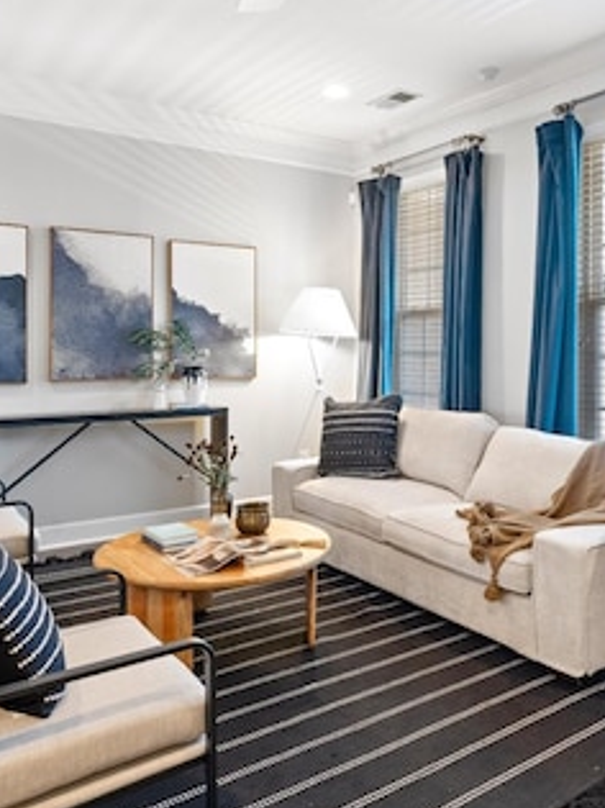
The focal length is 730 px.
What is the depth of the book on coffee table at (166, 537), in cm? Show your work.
Endpoints: (143, 538), (196, 531)
True span ≈ 22.5 cm
Span in pixels = √((196 - 143)² + (538 - 531)²) = 53 px
Distance = focal length × true span / span in pixels = 730 × 22.5 / 53 = 309.9 cm
